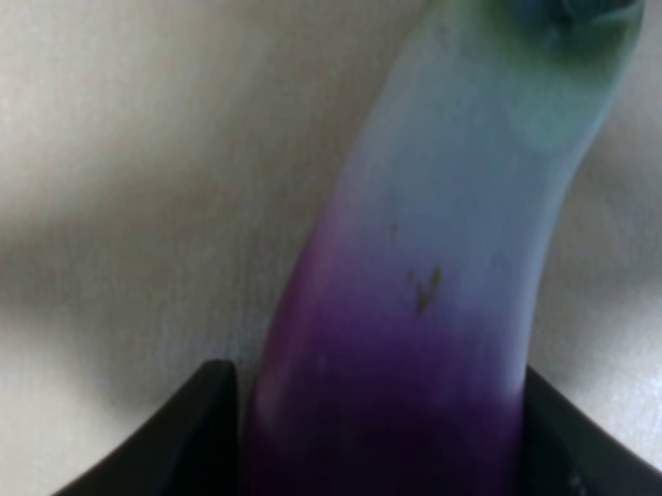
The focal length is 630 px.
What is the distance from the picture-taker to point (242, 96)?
0.358 ft

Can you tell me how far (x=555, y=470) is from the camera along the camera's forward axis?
0.09 meters

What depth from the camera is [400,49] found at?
0.350 feet

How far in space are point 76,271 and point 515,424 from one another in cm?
8.0

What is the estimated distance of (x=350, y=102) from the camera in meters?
0.11

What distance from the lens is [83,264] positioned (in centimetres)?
11.5

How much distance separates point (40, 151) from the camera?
0.366ft

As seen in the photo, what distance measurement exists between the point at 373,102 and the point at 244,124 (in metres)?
0.02

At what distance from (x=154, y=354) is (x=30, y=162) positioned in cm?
4.1

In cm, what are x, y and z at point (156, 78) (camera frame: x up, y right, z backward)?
(2.9, -3.0, -10.9)

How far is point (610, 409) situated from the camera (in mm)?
117

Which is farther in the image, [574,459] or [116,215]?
[116,215]

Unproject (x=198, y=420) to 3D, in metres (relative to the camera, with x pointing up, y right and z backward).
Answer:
(-0.025, -0.019, -0.090)

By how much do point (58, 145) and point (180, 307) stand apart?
3.6cm

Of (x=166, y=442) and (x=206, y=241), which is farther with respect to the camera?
(x=206, y=241)

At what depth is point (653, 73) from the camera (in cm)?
10.4
